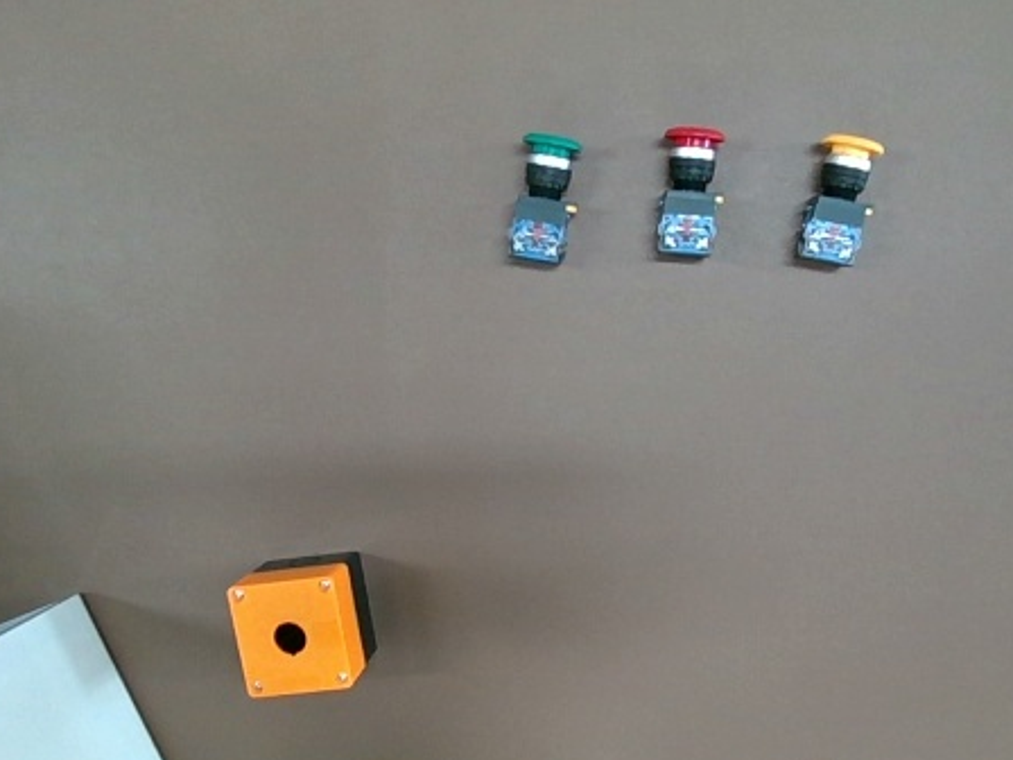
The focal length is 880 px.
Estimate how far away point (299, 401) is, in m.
0.611
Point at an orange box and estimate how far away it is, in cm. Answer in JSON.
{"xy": [301, 609], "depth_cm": 57.1}
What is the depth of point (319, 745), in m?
0.658
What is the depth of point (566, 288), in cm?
59.2
